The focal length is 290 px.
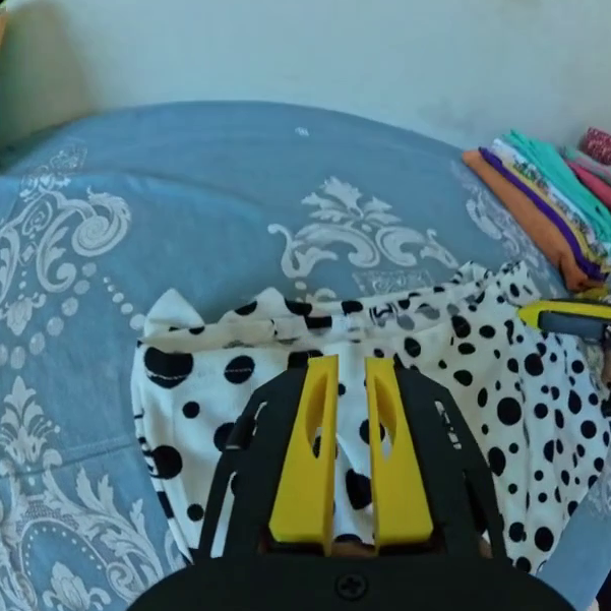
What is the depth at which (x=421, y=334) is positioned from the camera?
1.198ft

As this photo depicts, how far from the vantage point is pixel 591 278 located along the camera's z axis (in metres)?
0.585

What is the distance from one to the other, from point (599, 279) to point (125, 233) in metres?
1.168

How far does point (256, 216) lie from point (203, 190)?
0.103 metres

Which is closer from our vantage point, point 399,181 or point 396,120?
point 399,181

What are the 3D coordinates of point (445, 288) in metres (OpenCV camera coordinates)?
(0.233, -0.037, 0.446)

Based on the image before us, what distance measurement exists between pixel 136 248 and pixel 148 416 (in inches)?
9.25

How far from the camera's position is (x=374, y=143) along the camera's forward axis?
69.4 centimetres

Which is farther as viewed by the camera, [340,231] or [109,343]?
[340,231]

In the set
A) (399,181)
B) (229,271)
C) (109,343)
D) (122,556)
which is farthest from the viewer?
(399,181)

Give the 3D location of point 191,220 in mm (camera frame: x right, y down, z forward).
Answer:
(-166, -128, 402)

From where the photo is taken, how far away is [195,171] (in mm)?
464

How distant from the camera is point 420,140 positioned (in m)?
0.837

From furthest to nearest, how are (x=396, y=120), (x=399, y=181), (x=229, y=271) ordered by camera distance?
(x=396, y=120), (x=399, y=181), (x=229, y=271)

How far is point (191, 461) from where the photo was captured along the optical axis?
0.216 meters

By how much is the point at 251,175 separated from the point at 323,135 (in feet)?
0.881

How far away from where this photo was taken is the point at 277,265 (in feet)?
1.282

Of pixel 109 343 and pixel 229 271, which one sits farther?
pixel 229 271

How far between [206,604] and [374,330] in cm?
34.1

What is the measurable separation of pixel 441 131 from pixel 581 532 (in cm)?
125.7

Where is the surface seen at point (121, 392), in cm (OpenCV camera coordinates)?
(-19.5, 7.9, 25.7)

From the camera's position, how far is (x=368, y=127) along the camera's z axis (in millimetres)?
750

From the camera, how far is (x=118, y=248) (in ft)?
1.153
